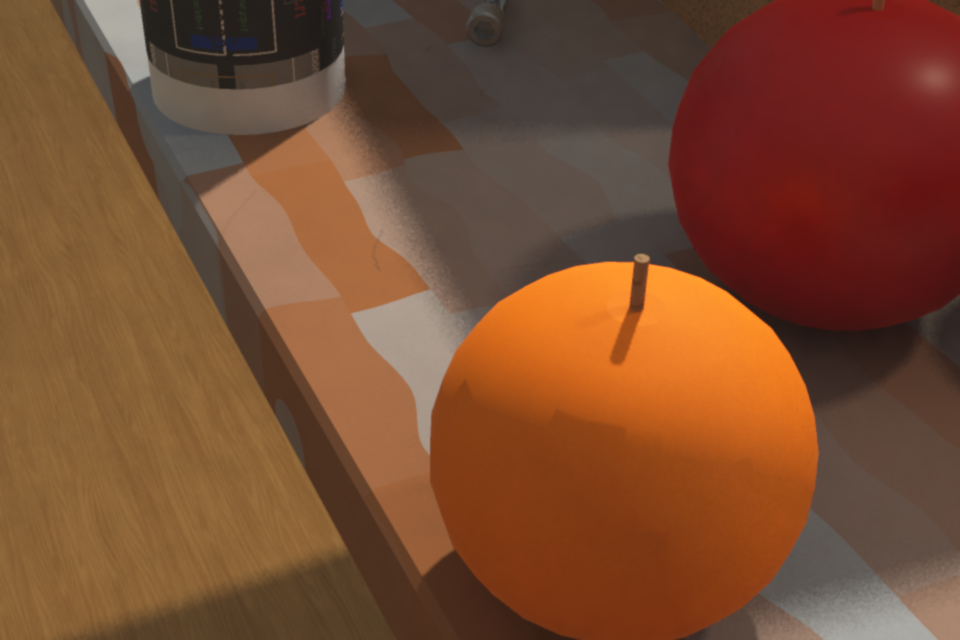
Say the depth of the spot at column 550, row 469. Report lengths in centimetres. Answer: 22.0 centimeters, roughly.
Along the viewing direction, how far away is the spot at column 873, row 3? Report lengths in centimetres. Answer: Estimated at 30.2 centimeters.
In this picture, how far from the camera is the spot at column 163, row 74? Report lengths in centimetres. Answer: Estimated at 40.4 centimeters.
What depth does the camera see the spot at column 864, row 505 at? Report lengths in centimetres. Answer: 28.7 centimeters from the camera.
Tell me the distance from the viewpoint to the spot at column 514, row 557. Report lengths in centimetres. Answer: The camera is 22.7 centimeters from the spot at column 514, row 557.
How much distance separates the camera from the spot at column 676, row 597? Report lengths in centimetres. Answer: Its depth is about 22.5 centimeters.
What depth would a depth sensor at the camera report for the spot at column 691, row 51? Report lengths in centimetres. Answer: About 45.7 centimeters from the camera.
